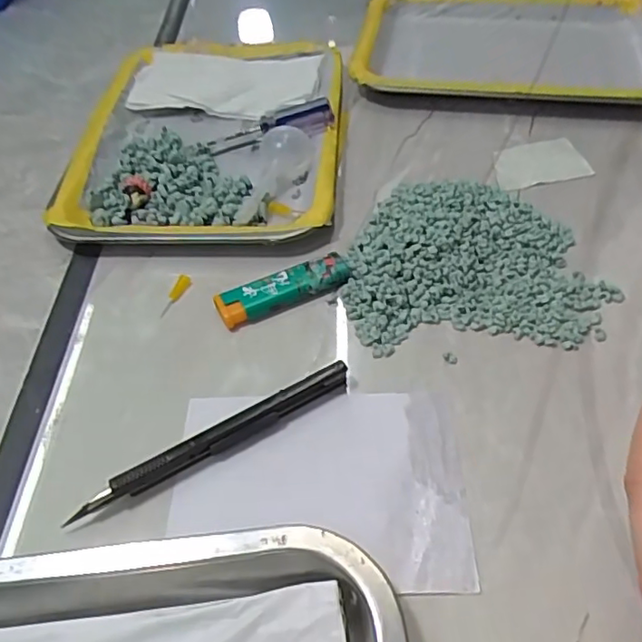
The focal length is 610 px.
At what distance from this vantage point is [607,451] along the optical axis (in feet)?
0.937

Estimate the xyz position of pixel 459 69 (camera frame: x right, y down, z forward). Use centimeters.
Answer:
(14.9, -27.0, 65.2)

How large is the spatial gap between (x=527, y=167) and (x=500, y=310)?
5.89 inches

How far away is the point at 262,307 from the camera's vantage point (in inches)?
13.75

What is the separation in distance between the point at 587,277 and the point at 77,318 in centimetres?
30.3

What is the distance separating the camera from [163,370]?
332mm

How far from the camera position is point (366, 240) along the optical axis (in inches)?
14.79

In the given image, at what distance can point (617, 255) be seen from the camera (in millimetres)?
372

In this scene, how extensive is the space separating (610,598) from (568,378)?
4.30 inches

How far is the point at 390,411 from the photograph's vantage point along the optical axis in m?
0.305

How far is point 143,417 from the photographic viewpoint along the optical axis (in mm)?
309

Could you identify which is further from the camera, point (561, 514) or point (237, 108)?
point (237, 108)

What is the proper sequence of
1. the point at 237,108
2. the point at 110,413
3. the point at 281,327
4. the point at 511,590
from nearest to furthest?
the point at 511,590
the point at 110,413
the point at 281,327
the point at 237,108

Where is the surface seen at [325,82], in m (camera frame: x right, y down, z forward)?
(0.003, -0.201, 0.512)

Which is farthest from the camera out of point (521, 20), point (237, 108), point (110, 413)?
point (521, 20)

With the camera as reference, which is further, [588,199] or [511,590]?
[588,199]

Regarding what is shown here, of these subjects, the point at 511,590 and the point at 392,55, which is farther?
the point at 392,55

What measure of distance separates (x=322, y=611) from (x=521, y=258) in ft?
0.765

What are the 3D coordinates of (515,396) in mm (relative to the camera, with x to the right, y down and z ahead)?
(98, 38, 305)

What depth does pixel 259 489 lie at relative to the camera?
28.2 cm

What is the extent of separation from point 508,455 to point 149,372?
0.626 feet

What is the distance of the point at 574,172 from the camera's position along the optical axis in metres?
0.429

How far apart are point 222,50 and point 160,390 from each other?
377mm
